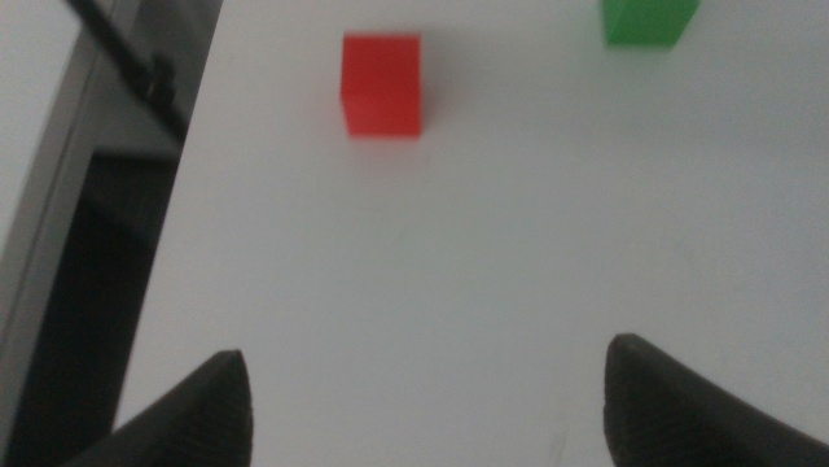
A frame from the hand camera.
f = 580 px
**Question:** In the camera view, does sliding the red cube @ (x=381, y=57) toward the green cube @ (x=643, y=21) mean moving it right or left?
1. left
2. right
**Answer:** 2. right

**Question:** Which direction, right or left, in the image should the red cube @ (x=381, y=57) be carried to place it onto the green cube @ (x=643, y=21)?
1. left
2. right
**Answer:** 2. right

